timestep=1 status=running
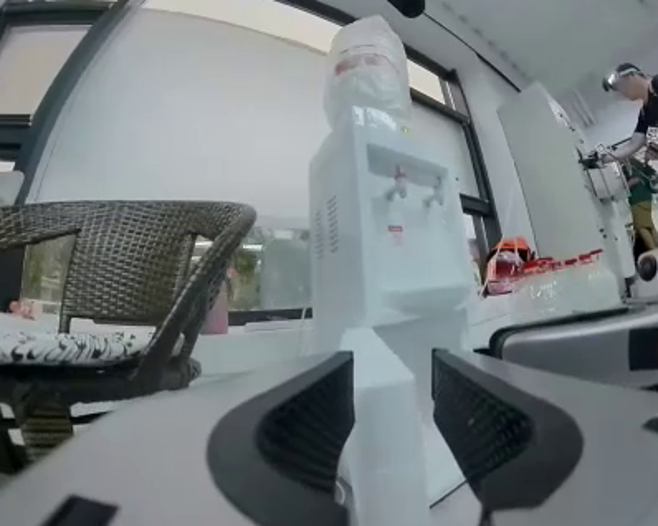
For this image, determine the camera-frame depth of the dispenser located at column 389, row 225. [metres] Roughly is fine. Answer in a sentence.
It's 0.47 metres away.

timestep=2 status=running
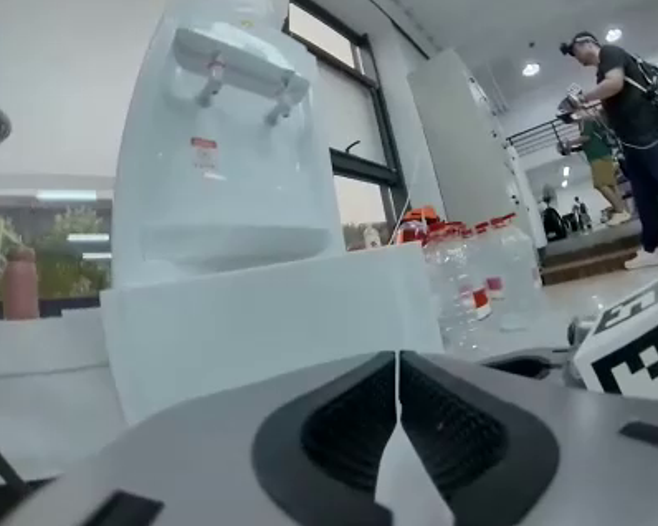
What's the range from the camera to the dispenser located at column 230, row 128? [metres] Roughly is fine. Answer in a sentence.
The camera is 0.33 metres from the dispenser located at column 230, row 128.

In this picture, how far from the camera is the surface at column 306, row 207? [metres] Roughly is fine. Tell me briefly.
Roughly 0.39 metres.

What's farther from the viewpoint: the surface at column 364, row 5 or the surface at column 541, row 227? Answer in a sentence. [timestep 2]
The surface at column 541, row 227 lies farther out.

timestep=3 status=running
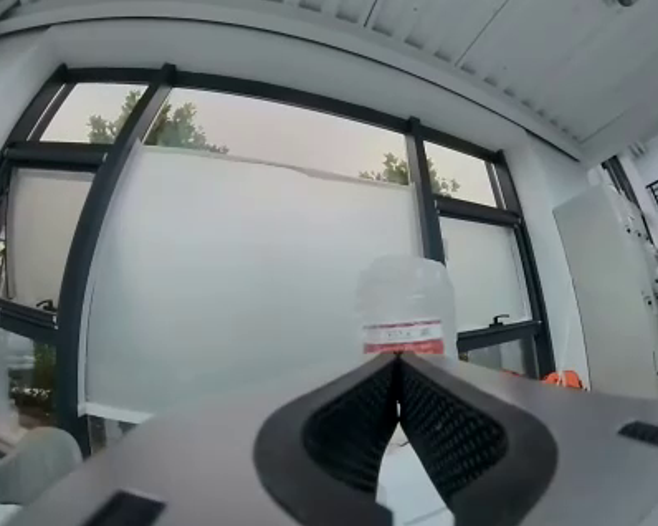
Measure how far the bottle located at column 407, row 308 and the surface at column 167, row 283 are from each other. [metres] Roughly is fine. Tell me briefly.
Close to 1.00 metres.

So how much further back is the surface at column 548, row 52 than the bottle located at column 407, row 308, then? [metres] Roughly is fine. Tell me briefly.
Estimated 0.40 metres.

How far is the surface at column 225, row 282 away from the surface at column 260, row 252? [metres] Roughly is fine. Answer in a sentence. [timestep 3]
The distance is about 0.20 metres.

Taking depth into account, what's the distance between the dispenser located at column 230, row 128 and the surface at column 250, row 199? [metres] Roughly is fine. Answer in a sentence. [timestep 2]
The distance is about 0.11 metres.

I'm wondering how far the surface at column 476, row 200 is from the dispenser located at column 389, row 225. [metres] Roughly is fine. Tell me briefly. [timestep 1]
~1.49 metres

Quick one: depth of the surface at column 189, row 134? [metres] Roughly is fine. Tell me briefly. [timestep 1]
Around 0.97 metres.

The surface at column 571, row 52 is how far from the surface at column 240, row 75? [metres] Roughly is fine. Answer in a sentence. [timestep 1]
I get 3.43 metres.

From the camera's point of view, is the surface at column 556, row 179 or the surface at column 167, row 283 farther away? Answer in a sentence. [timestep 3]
The surface at column 556, row 179 is farther.

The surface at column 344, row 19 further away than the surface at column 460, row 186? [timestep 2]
Yes.

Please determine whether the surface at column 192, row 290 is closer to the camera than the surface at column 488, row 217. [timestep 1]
Yes.

